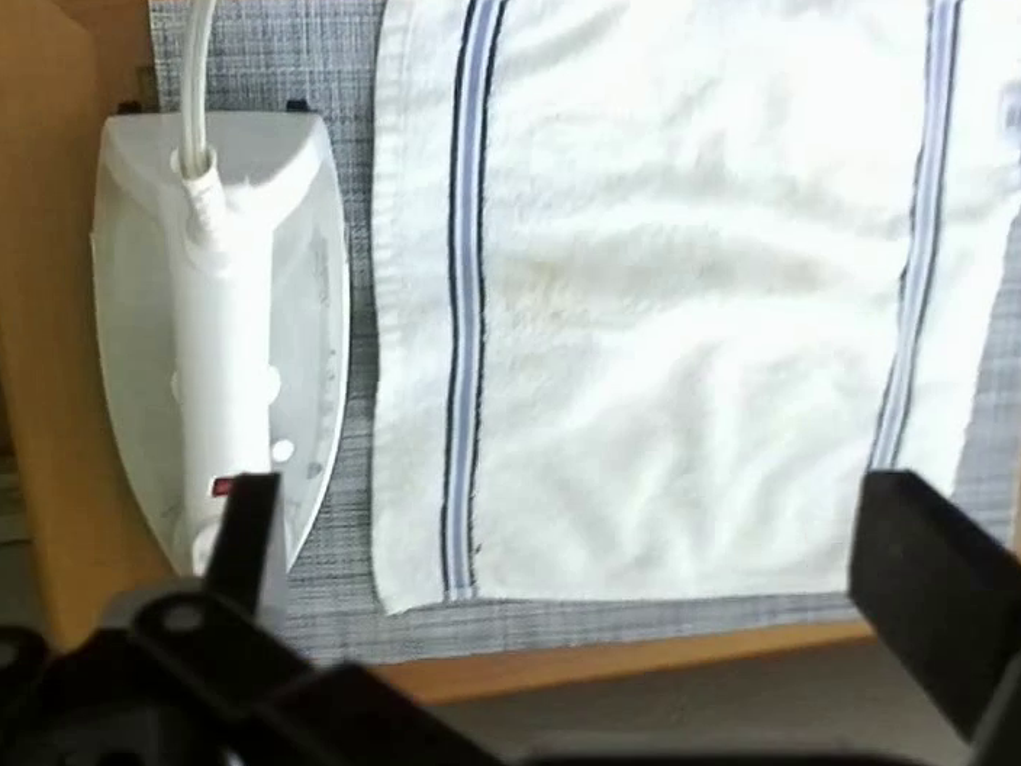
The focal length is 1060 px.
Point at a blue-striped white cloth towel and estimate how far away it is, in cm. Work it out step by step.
Position in the image: (698, 183)
Edge pixels: (375, 290), (996, 292)
Size in the image = √((996 - 375)² + (292 - 290)²) = 621 px
Physical size ≈ 31.7 cm
Distance from the camera = focal length · physical size / size in the image = 1060 · 31.7 / 621 = 54.1 cm
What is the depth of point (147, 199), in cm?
38.0
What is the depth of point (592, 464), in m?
0.540
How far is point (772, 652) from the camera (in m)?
0.596
